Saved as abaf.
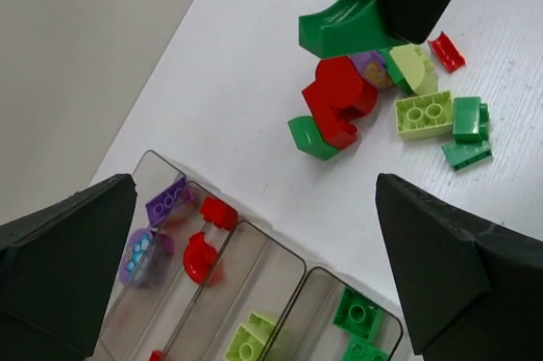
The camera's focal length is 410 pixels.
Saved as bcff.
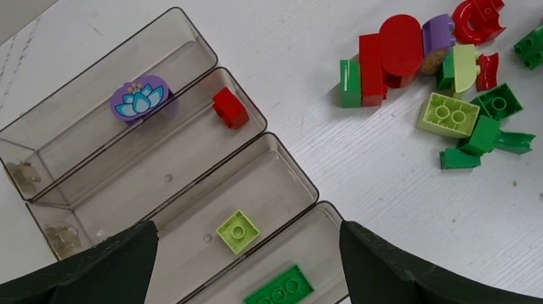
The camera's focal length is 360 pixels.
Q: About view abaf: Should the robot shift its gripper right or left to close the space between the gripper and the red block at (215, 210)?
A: left
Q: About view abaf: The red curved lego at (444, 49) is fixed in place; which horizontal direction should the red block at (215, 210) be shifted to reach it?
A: right
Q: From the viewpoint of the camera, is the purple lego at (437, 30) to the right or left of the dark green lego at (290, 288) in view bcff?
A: right
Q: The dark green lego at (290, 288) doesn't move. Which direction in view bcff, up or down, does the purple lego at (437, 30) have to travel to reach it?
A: down
